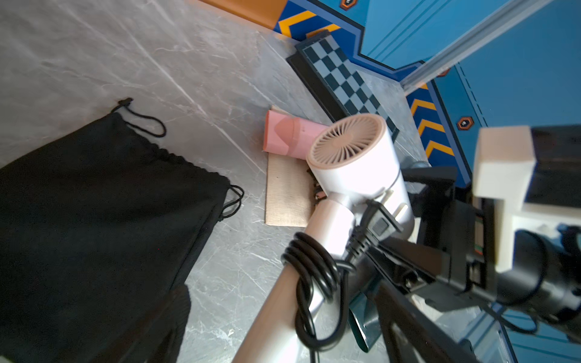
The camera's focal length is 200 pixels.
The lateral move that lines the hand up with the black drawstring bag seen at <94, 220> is 18.3 centimeters to the left.
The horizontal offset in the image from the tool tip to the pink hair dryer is 1.4 centimeters to the right.
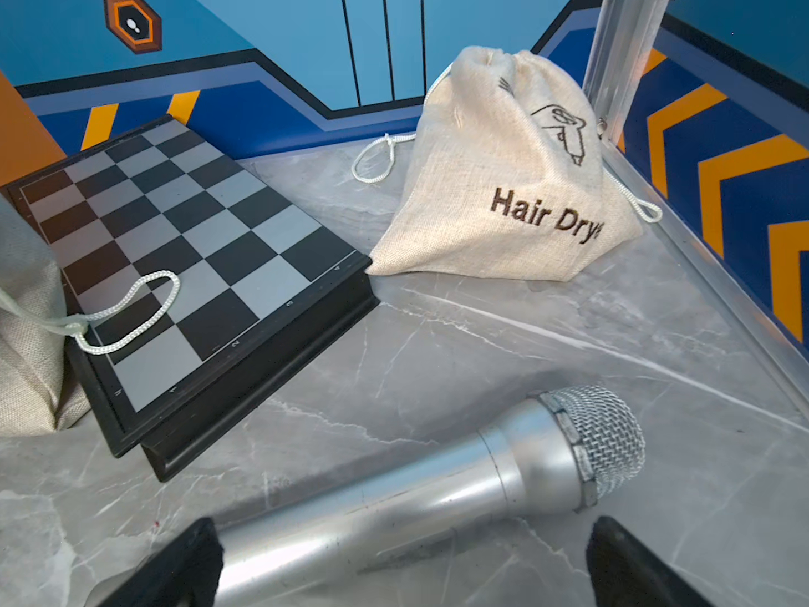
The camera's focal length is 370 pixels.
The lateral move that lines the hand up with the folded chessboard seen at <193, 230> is 15.1 centimeters to the left.
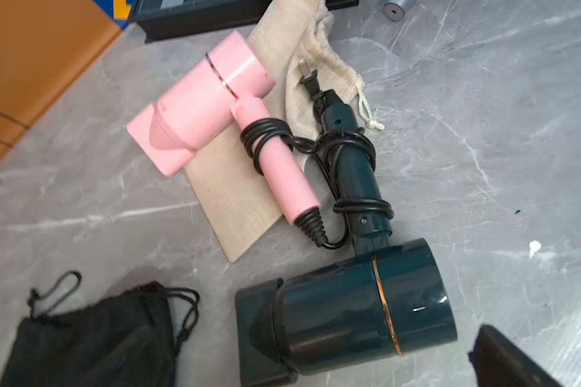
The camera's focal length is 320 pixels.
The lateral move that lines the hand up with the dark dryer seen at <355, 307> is 2.5 centimeters to the right.
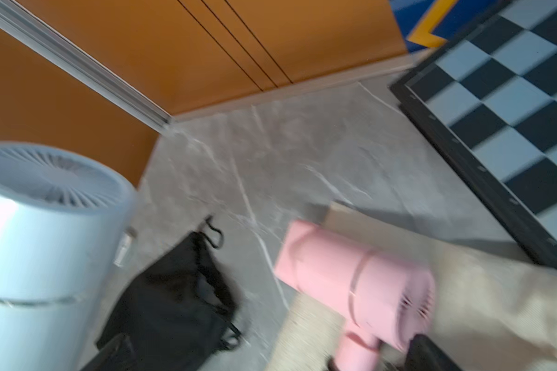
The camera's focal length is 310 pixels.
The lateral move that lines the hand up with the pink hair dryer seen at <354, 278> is 6.9 centimeters to the right.
